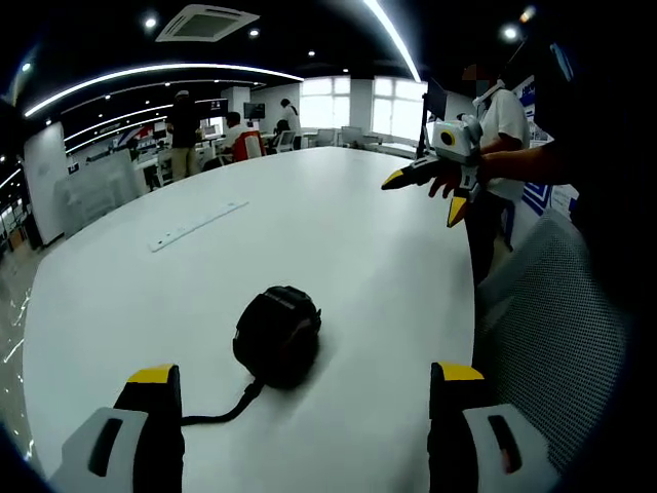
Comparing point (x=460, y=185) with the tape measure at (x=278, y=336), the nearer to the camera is the tape measure at (x=278, y=336).
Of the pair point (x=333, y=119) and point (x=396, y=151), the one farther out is point (x=333, y=119).
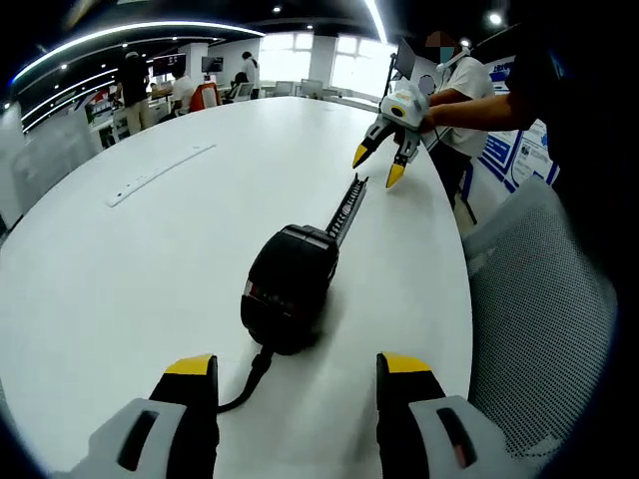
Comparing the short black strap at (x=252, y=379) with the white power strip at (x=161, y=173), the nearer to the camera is the short black strap.
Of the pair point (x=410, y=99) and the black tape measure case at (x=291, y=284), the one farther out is point (x=410, y=99).
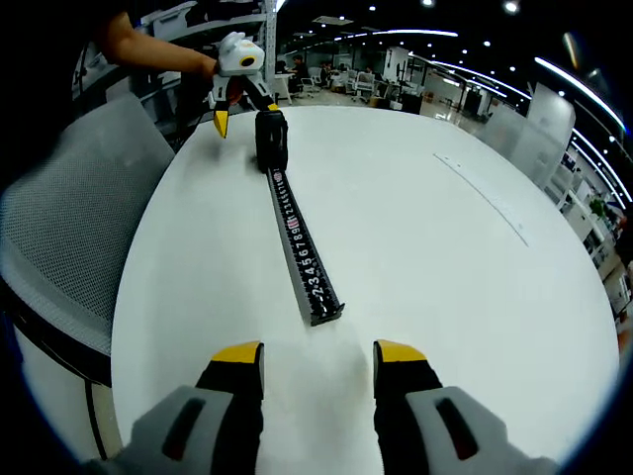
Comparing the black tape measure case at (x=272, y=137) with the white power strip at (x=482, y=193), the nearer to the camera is the black tape measure case.
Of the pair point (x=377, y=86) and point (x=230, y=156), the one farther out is point (x=377, y=86).
